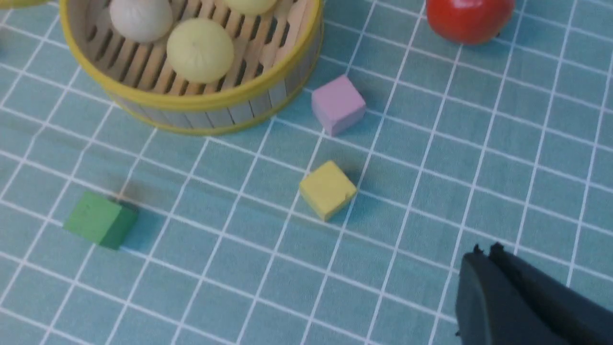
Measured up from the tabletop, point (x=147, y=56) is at 34 mm.
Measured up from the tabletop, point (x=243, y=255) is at 0 mm.
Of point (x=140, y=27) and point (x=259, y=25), point (x=259, y=25) is lower.
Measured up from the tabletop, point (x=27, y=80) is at 0 mm.
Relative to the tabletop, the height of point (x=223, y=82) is 32 mm.
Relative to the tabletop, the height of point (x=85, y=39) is 50 mm.
